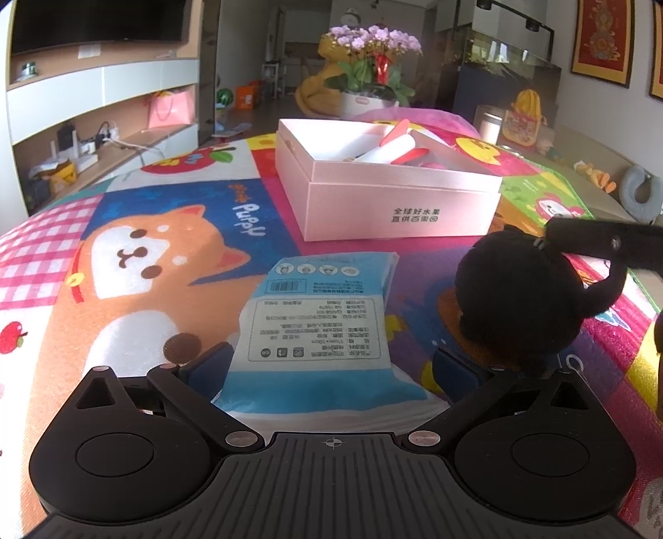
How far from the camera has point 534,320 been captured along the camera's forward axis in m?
0.138

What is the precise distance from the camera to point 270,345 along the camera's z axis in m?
0.117

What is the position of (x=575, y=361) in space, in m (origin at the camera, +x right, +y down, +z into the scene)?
(0.178, 0.064, 0.168)

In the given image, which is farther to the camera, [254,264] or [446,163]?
[446,163]

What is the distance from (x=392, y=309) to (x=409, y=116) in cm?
73.2

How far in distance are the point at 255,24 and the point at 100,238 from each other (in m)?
4.828

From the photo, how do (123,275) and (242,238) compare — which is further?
(242,238)

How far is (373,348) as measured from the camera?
11.9 centimetres

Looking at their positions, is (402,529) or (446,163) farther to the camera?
(446,163)

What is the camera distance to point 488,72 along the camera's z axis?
174.3cm

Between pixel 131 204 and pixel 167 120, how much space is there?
1.980 meters

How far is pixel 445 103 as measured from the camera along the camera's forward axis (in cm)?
206.2

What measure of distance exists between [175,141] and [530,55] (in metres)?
2.932

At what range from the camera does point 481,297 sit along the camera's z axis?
165mm

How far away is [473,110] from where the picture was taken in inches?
74.69

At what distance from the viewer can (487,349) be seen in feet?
0.573

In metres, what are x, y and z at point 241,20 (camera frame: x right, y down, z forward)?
(-1.155, -3.236, 2.865)
